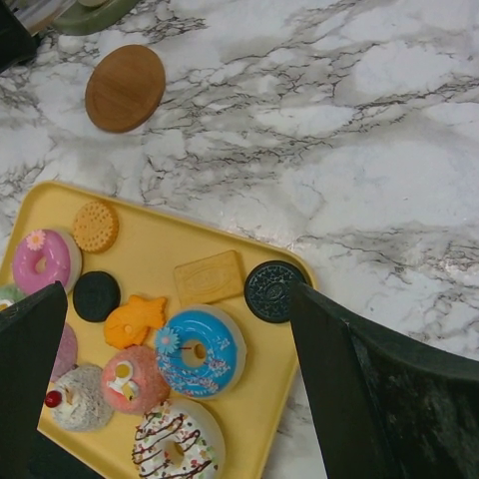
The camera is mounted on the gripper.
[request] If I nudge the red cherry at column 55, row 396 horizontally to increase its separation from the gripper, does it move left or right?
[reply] left
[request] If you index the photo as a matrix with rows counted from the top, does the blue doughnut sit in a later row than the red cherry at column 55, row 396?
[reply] no
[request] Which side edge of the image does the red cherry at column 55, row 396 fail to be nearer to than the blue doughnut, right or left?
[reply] right
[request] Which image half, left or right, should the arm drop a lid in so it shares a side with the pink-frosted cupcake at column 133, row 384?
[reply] left
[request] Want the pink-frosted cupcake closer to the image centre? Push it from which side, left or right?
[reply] left
